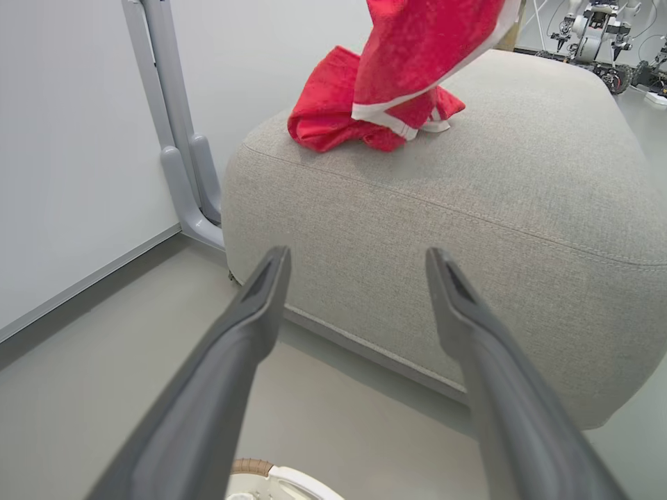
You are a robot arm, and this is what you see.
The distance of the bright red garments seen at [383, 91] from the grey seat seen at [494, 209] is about 15.4 cm.
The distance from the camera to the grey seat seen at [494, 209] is 32.1 cm.
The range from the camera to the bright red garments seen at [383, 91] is 29.2 cm.
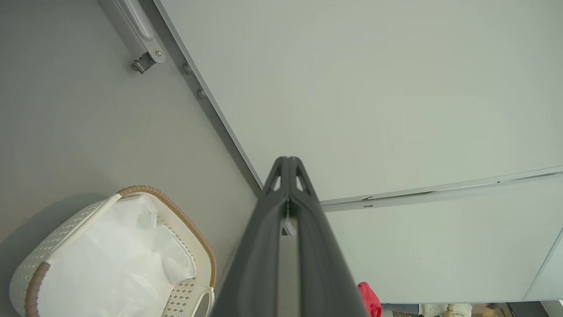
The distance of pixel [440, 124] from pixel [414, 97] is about 12.4 cm.
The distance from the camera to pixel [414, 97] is 59.6 cm.
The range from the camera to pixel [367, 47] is 55.1 cm.
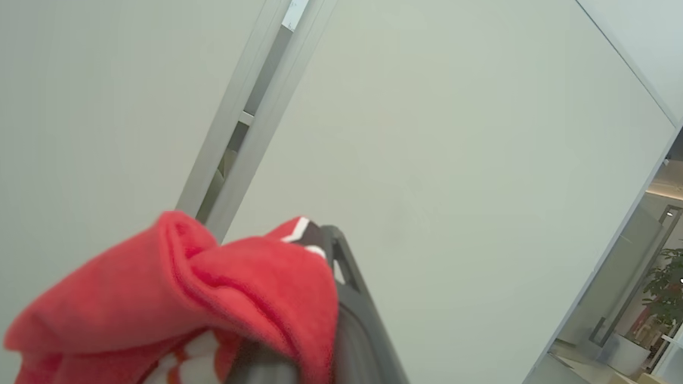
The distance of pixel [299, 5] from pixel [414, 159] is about 32.2 cm.
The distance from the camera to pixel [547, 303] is 98.3 cm.
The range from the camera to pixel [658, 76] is 85.9 cm.
